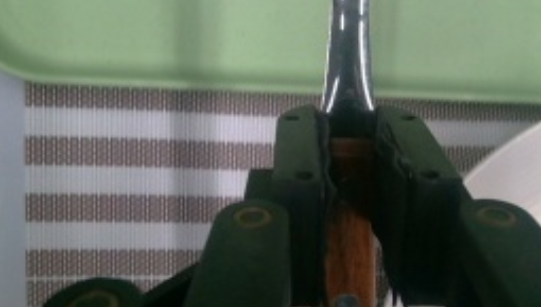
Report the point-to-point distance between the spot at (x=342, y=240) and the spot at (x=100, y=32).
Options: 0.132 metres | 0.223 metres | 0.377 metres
0.132 metres
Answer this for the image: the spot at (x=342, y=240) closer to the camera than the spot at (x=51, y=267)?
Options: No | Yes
Yes
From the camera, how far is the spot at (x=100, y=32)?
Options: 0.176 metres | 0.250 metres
0.176 metres
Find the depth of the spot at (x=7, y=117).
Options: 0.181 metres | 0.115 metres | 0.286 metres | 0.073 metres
0.181 metres
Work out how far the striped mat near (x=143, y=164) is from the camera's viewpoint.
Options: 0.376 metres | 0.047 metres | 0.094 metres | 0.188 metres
0.188 metres
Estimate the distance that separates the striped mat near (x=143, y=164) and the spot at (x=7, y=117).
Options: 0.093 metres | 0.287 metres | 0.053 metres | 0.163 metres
0.053 metres
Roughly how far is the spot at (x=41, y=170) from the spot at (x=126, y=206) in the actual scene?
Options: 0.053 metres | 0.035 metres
0.035 metres
